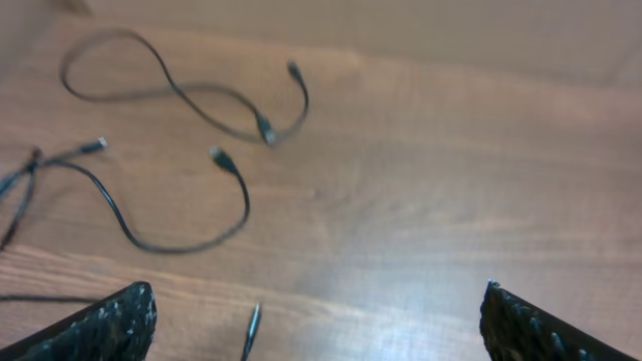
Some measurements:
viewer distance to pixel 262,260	0.356 m
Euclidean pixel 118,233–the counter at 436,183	0.367 m
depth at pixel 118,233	0.367 m
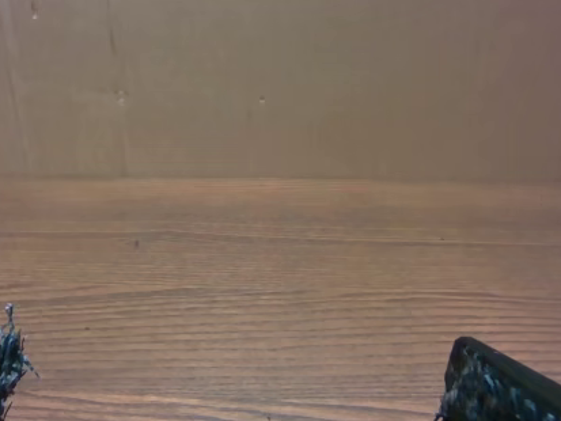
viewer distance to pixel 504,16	0.562 m
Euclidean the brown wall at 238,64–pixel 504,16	0.333 m
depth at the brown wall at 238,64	0.567 m
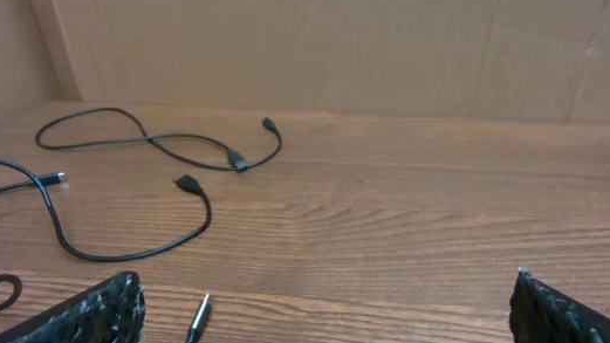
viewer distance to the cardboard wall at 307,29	0.566 m
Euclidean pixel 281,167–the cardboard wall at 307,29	0.229 m
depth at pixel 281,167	0.477 m
